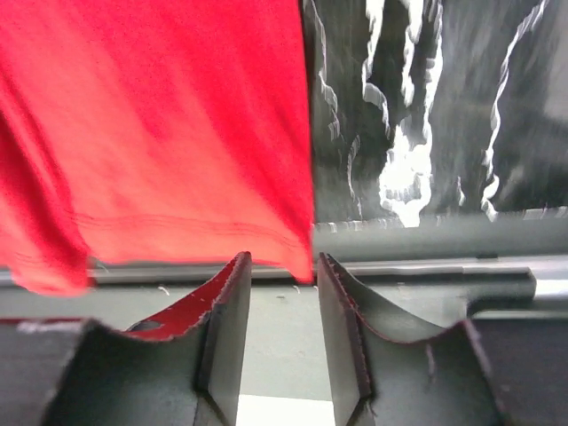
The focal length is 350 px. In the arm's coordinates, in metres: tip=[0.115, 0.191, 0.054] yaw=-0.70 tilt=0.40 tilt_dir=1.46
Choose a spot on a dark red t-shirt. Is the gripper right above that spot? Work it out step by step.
Dark red t-shirt: at (154, 129)
Spot straight below the gripper: (302, 213)
Offset right in the picture ≈ -0.077 m
Offset up in the picture ≈ 0.041 m
Picture right, in the arm's axes = (cos(yaw), sin(yaw)) = (cos(-0.70), sin(-0.70)) = (0.765, -0.644)
Picture up, in the arm's axes = (-sin(yaw), cos(yaw)) = (0.644, 0.765)
Move = offset right × picture right + offset up × picture up = -0.077 × (0.765, -0.644) + 0.041 × (0.644, 0.765) = (-0.033, 0.081) m
Goal = tip + move = (0.115, 0.191) + (-0.033, 0.081) = (0.082, 0.272) m
Length of the move = √((-0.033)² + 0.081²) = 0.087 m
Lined up (within 0.02 m)? 0.087 ≥ 0.02, so no
